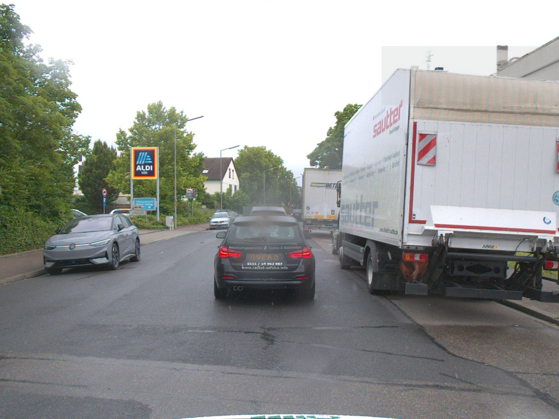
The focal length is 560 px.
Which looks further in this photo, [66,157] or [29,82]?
[66,157]

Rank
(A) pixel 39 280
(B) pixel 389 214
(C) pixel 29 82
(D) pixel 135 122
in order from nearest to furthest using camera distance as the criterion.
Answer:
(B) pixel 389 214, (A) pixel 39 280, (C) pixel 29 82, (D) pixel 135 122

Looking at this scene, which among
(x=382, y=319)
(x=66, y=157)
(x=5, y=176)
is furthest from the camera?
(x=66, y=157)

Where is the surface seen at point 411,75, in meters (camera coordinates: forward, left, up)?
(8.39, -1.95, 1.89)

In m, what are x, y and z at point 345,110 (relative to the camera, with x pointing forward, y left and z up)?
(66.16, -7.74, 11.03)

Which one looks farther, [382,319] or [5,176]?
[5,176]

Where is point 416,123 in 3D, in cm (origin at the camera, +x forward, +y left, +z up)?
(815, -197, 117)

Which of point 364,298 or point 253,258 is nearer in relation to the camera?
point 253,258

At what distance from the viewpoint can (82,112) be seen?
87.6 ft

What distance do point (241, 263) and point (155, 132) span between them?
47864mm

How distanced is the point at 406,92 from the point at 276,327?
402 centimetres

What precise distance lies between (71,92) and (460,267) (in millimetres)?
22413

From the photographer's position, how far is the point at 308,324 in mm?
8939

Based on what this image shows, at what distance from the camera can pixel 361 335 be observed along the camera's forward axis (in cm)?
748

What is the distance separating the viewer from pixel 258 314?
8.61 metres

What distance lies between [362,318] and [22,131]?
57.3 ft

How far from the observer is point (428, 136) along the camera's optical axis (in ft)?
26.7

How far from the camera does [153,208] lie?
44655 millimetres

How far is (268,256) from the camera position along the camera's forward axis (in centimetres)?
909

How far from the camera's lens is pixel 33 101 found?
70.7 feet

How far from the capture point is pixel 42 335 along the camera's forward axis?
6900 mm

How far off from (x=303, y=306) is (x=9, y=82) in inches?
630

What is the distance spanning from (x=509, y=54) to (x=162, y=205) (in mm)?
44407
